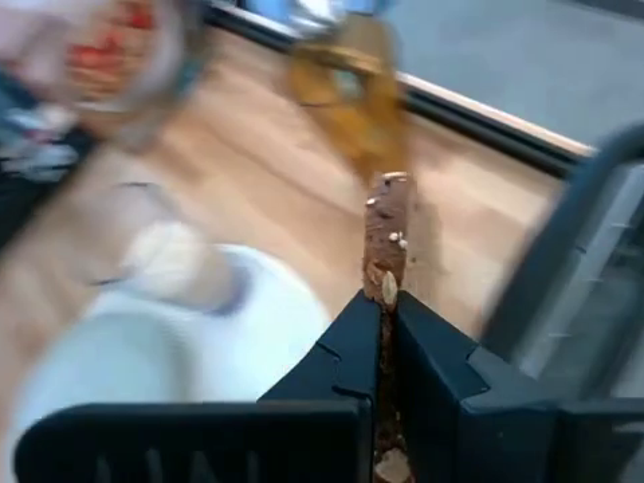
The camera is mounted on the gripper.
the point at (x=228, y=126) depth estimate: 57 cm.
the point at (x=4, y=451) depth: 50 cm.
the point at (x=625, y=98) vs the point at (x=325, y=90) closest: The point at (x=325, y=90).
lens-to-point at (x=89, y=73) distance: 52 cm.
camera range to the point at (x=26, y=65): 47 cm.
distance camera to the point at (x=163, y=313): 49 cm.
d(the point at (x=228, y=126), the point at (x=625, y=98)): 124 cm.
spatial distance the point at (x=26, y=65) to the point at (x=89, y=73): 6 cm.
